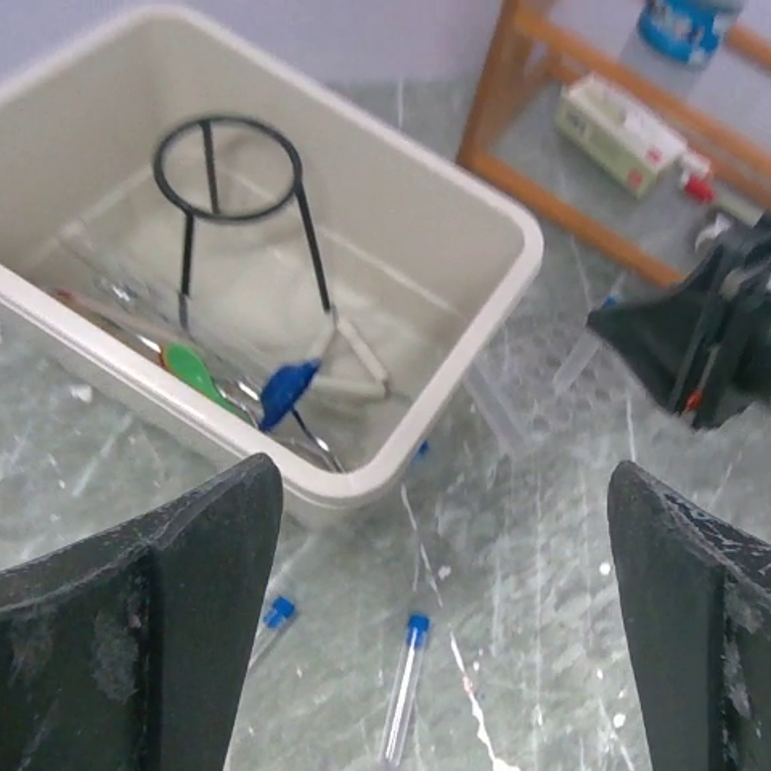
To reach the test tube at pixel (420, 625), the beige bin at pixel (12, 185) would have to move horizontally in the image, toward the right.
In this shot, the vertical image direction of the test tube with respect to the beige bin at pixel (12, 185) is down.
